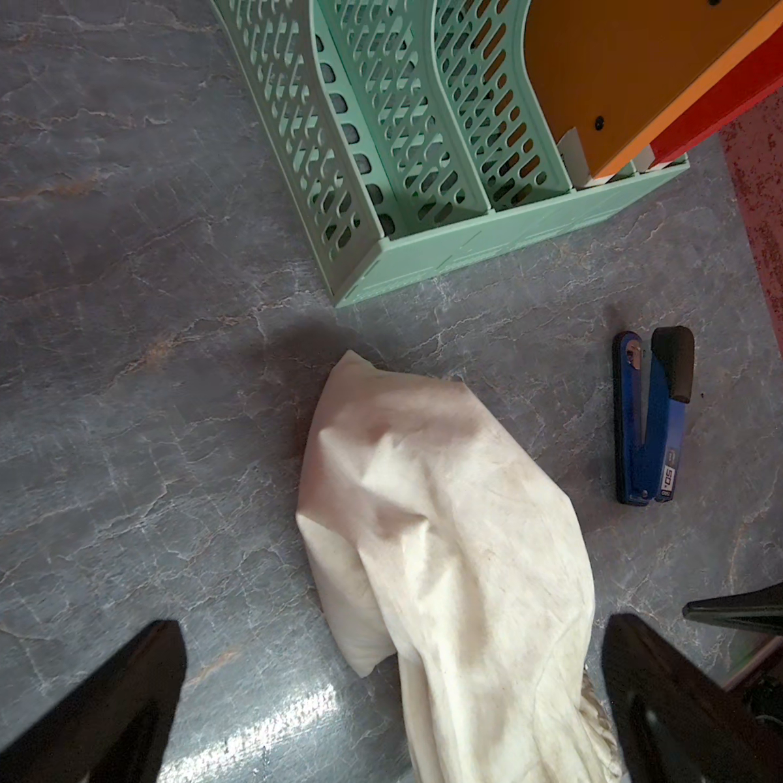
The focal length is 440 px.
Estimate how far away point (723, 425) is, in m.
0.495
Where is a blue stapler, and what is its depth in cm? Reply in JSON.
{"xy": [648, 449], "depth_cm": 38.8}
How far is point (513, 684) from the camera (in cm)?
18.9
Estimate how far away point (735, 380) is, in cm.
52.1
